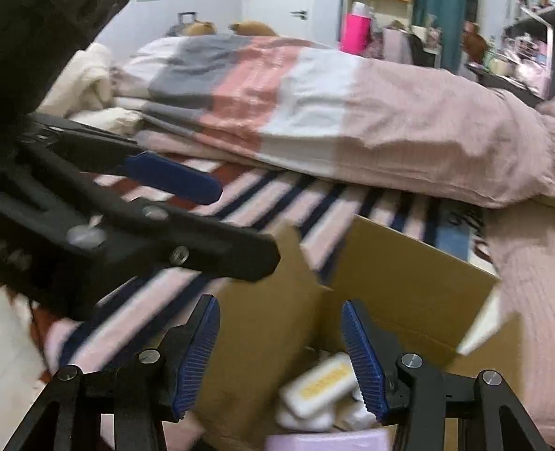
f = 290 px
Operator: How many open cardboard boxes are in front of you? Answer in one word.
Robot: One
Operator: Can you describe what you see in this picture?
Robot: Black gripper parts frame an open cardboard box with a few items inside, in front of a bed with striped bedding and a rumpled pink, grey and white cover.
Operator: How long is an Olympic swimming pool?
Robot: 50 metres
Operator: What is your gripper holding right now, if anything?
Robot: Nothing
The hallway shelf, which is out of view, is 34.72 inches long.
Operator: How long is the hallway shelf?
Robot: The hallway shelf is 34.72 inches long.
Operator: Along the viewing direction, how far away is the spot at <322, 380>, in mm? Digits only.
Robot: 233
